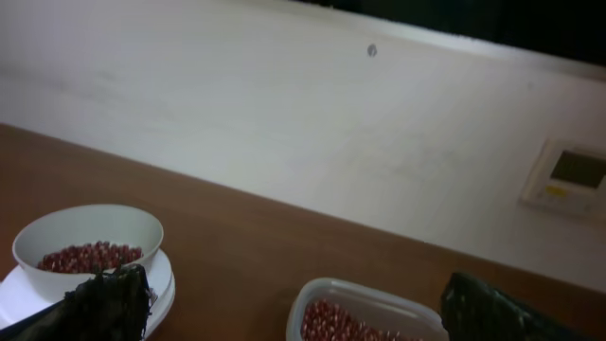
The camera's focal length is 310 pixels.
Q: What's the left/right, up/down, in/out move that gets the jaws onto the scale at (22, 302)?
A: left 24.3 centimeters, down 14.4 centimeters, forward 12.0 centimeters
Q: If the hand keeps moving straight where it points, how far until the fingertips are level with the bowl at (118, 224)?
A: 21.8 centimeters
Q: Where does the bowl at (118, 224) sit laterally compared with the fingertips?
A: left 20.9 centimeters
